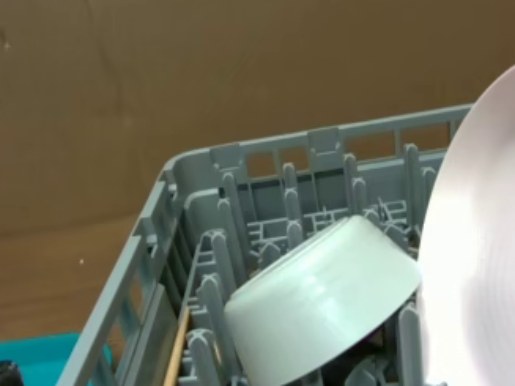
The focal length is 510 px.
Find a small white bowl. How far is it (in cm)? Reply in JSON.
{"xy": [315, 301], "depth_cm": 23.8}
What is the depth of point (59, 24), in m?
0.54
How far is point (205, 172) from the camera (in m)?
0.49
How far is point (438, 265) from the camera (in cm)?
29.0
